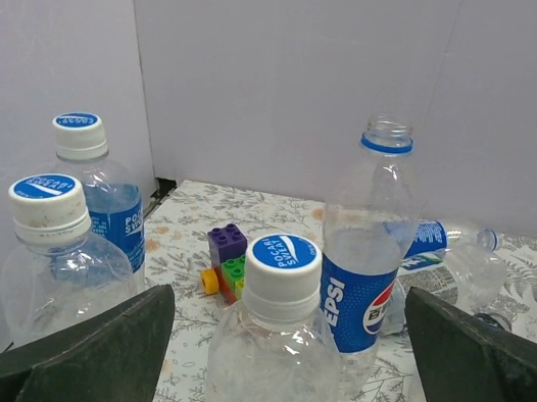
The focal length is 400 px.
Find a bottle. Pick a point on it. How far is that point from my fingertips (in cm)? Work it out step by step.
Where the fingertips would meet: at (290, 297), depth ≈ 14.9 cm
Bottle: at (274, 364), depth ≈ 16.6 cm
Forward = object depth − fingertip depth = 16.6 − 14.9 = 1.7 cm
Right of the fingertips ≈ -0.7 cm
Down from the fingertips ≈ 3.0 cm
Distance = √(forward² + right² + down²) = √(1.7² + (-0.7)² + 3.0²) = 3.5 cm
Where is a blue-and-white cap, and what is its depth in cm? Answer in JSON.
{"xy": [49, 206], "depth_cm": 17.2}
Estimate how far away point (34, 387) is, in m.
0.072
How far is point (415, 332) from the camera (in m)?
0.140
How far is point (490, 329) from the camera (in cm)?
10.2
